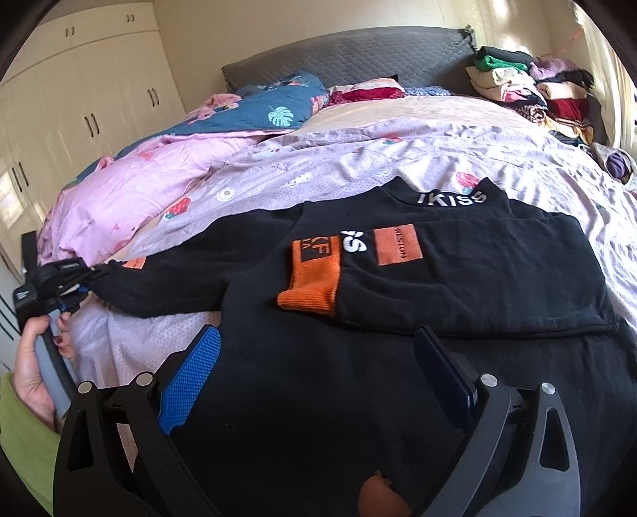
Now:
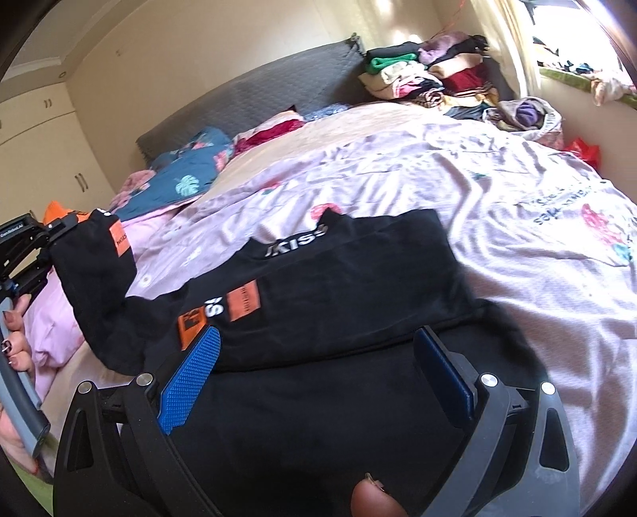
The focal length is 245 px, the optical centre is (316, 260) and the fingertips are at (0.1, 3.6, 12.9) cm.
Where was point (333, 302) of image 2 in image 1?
[513, 276]
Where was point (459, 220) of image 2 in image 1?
[592, 239]
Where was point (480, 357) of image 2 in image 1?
[616, 366]
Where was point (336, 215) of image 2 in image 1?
[496, 188]
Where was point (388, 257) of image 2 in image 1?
[551, 249]
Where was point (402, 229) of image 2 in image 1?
[559, 227]
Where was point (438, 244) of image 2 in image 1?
[589, 253]
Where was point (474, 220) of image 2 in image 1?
[601, 244]
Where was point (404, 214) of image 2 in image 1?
[556, 214]
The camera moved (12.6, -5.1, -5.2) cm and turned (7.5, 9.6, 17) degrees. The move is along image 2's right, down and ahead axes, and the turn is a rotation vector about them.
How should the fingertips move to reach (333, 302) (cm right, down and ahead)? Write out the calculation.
Same point in image 1: (513, 276)
Lens distortion: too large to triangulate
Depth by eye: about 24.1 cm
Right of the camera = (x - centre x) * depth / focal length = (333 - 316) * 24.1 / 245 = 1.7 cm
Down from the camera = (y - centre y) * depth / focal length = (302 - 260) * 24.1 / 245 = 4.1 cm
Offset = (right, down, depth) - fingertips = (1.7, 4.1, 24.1) - (0.1, 3.6, 12.9) = (1.6, 0.5, 11.2) cm
Between the fingers? no
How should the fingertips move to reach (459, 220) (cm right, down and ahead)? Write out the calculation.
Same point in image 1: (592, 239)
Lens distortion: too large to triangulate
Depth by eye: about 27.8 cm
Right of the camera: about 18.7 cm
Down from the camera: about -5.3 cm
Offset = (right, down, depth) - fingertips = (18.7, -5.3, 27.8) - (0.1, 3.6, 12.9) = (18.6, -8.9, 14.9) cm
Between the fingers? no
